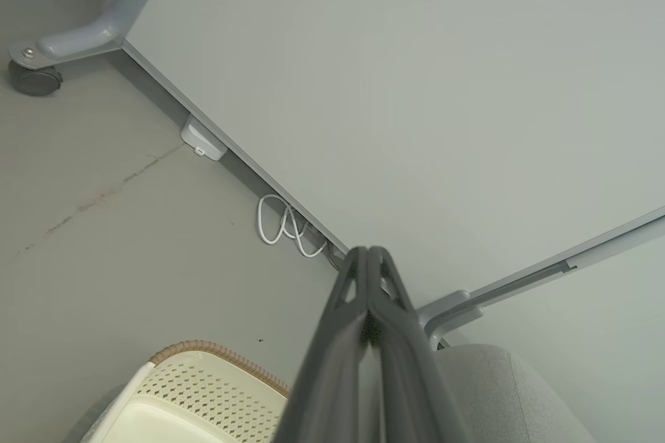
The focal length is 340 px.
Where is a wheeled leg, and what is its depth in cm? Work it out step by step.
Pixel: (98, 38)
Edge pixels: (12, 79), (140, 11)
Span in the image = √((140 − 12)² + (79 − 11)²) = 145 px
Real span ≈ 23.1 cm
Distance from the camera = focal length × real span / span in the image = 340 × 23.1 / 145 = 54.2 cm
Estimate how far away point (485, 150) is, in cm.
68.8
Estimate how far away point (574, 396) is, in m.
1.176
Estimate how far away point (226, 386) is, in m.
0.433
